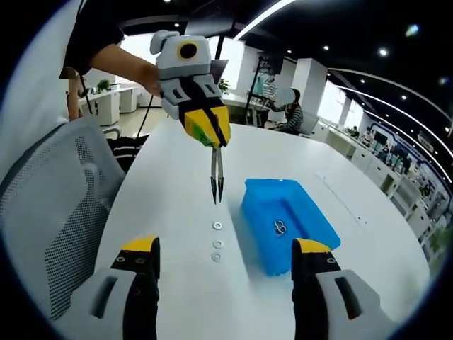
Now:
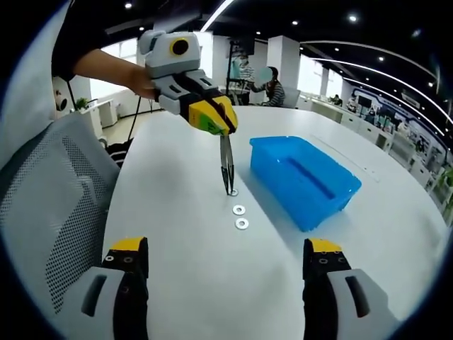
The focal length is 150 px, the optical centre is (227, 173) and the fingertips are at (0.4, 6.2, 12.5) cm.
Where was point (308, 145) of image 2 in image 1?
[302, 191]
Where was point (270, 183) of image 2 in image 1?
[254, 225]
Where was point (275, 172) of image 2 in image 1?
[262, 216]
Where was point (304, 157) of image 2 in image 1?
[296, 202]
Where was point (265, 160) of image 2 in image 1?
[256, 202]
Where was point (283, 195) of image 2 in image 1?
[261, 240]
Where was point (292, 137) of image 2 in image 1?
[288, 181]
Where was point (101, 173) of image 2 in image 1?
[107, 175]
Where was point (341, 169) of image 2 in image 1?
[326, 225]
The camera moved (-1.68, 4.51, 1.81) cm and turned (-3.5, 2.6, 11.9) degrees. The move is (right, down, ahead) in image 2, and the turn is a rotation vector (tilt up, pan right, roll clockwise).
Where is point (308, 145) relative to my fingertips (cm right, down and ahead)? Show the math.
In image 1: (302, 191)
Lens distortion: too large to triangulate
Depth by eye: about 25.5 cm
Right of the camera: about 15.7 cm
Down from the camera: about -5.3 cm
From the fingertips = (right, down, depth) - fingertips = (15.7, -5.3, 25.5) - (0.4, 6.2, 12.5) = (15.3, -11.5, 13.0) cm
Between the fingers? no
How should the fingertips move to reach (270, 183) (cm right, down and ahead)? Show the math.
In image 1: (254, 225)
Lens distortion: too large to triangulate
Depth by eye: about 21.4 cm
Right of the camera: about 6.4 cm
Down from the camera: about 1.5 cm
From the fingertips = (right, down, depth) - fingertips = (6.4, 1.5, 21.4) - (0.4, 6.2, 12.5) = (6.0, -4.7, 8.9) cm
Between the fingers? no
